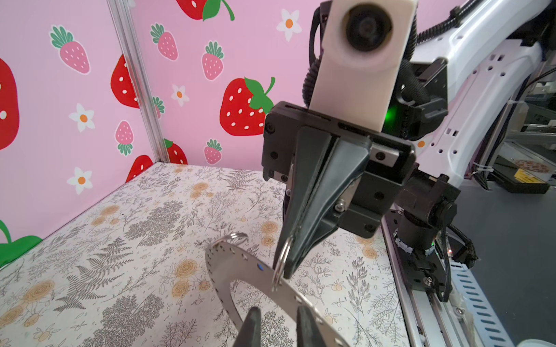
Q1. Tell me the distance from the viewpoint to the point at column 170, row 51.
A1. roughly 0.699 metres

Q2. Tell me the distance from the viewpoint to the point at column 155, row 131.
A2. roughly 0.812 metres

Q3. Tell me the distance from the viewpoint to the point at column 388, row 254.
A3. roughly 0.432 metres

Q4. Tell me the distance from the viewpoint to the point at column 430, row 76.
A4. roughly 0.243 metres

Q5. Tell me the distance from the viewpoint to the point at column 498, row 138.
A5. roughly 0.612 metres

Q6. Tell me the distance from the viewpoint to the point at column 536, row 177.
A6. roughly 0.600 metres

